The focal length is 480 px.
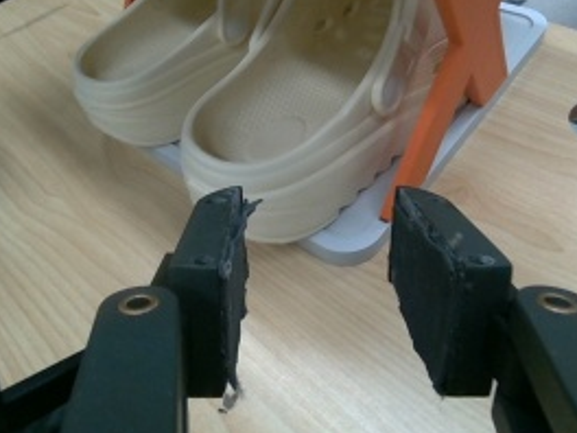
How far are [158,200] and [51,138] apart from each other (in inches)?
4.55

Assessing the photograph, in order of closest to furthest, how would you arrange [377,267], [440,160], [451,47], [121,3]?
[451,47] < [377,267] < [440,160] < [121,3]

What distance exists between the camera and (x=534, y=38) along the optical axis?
13.02 inches

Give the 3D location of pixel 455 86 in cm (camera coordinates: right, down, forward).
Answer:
(8.1, -6.3, 23.0)

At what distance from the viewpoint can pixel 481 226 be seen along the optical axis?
0.835ft

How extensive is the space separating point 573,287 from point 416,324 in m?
0.176

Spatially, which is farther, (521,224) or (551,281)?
(521,224)

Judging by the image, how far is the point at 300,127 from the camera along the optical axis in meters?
0.256

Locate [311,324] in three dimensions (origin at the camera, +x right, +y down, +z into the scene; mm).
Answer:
(11, 52, 232)

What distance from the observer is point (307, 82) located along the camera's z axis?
0.276 m

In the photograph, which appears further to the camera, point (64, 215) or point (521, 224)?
point (64, 215)

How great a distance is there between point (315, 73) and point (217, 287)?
0.228m

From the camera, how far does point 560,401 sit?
2.19 inches

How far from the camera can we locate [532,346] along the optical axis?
0.065m

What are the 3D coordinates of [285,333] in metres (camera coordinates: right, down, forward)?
(-0.002, 0.056, 0.231)

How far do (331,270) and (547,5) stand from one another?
180.9 cm

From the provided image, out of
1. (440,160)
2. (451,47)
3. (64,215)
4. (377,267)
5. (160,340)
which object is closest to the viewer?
(160,340)

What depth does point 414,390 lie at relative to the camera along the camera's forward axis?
0.208m

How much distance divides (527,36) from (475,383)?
1.074ft

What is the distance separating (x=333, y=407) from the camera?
20.8 centimetres

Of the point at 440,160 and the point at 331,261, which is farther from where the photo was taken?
the point at 440,160

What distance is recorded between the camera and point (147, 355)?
0.059 m

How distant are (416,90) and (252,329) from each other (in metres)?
0.148
